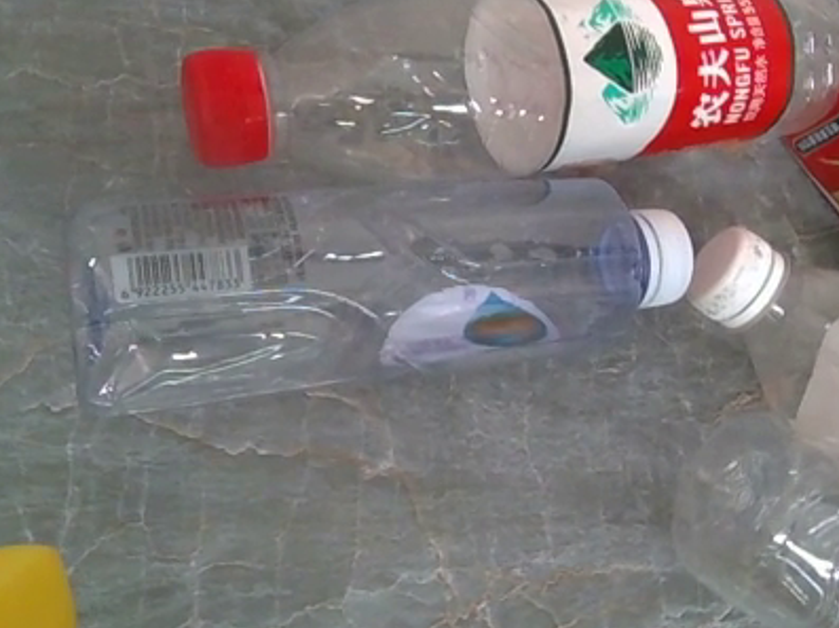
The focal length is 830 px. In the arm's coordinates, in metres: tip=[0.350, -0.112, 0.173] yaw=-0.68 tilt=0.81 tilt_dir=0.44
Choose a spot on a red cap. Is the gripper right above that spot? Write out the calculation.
Red cap: pixel (229, 108)
Spot straight below the gripper: (256, 540)
Offset right in the image ≈ -0.020 m
Offset up in the image ≈ 0.110 m
Image right, in the arm's axes = (cos(yaw), sin(yaw)) = (cos(-0.68), sin(-0.68)) = (0.778, -0.629)
Image up, in the arm's axes = (-sin(yaw), cos(yaw)) = (0.629, 0.778)
Move = offset right × image right + offset up × image up = -0.020 × (0.778, -0.629) + 0.110 × (0.629, 0.778) = (0.054, 0.098) m
New position = tip + move = (0.350, -0.112) + (0.054, 0.098) = (0.404, -0.014) m
Length of the move = √(0.054² + 0.098²) = 0.112 m
Lined up (within 0.02 m)? 0.112 ≥ 0.02, so no
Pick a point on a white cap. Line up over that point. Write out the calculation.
White cap: pixel (664, 259)
Spot straight below the gripper: (256, 540)
Offset right in the image ≈ 0.113 m
Offset up in the image ≈ 0.083 m
Image right, in the arm's axes = (cos(yaw), sin(yaw)) = (cos(-0.68), sin(-0.68)) = (0.778, -0.629)
Image up, in the arm's axes = (-sin(yaw), cos(yaw)) = (0.629, 0.778)
Move = offset right × image right + offset up × image up = 0.113 × (0.778, -0.629) + 0.083 × (0.629, 0.778) = (0.140, -0.007) m
New position = tip + move = (0.350, -0.112) + (0.140, -0.007) = (0.490, -0.119) m
Length of the move = √(0.140² + (-0.007)²) = 0.140 m
Lined up before moving (within 0.02 m)? 0.140 ≥ 0.02, so no
